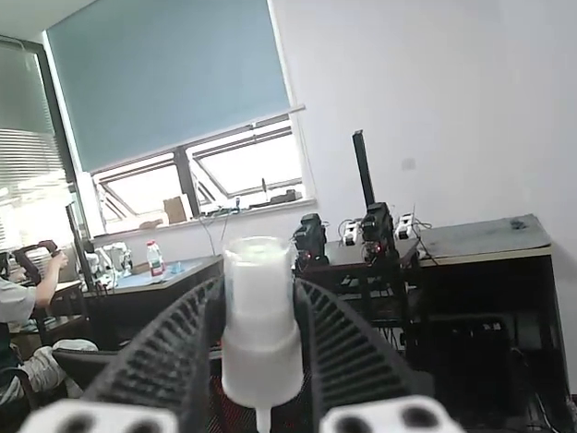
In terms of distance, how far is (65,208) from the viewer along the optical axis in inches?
97.16

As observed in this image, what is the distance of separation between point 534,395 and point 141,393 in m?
1.890

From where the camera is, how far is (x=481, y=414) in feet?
5.232

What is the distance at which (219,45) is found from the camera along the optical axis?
2.096m

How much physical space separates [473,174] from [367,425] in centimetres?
175.5

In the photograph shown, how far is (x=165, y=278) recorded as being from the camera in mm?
2024

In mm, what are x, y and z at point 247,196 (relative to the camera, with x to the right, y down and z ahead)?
(-220, -110, 2244)

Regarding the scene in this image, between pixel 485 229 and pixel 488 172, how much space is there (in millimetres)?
229

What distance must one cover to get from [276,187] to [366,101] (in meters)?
0.638

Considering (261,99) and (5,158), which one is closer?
(261,99)

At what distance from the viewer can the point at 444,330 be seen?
1595 millimetres

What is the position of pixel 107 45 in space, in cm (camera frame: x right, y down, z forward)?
(-106.3, -100.4, 242.9)

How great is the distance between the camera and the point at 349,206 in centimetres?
194.2

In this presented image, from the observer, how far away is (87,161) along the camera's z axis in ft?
8.767

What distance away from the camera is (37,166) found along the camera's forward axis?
2637 millimetres

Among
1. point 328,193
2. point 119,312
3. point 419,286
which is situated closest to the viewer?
point 419,286

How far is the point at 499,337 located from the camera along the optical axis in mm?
1524

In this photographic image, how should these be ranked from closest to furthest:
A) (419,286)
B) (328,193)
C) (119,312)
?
(419,286), (328,193), (119,312)

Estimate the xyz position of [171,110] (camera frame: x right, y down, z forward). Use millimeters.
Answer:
(-654, -593, 2312)

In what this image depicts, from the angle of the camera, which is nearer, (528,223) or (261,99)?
(528,223)

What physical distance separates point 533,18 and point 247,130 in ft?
4.238

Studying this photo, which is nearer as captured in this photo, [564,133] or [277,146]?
[564,133]

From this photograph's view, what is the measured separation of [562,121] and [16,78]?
299.0 centimetres
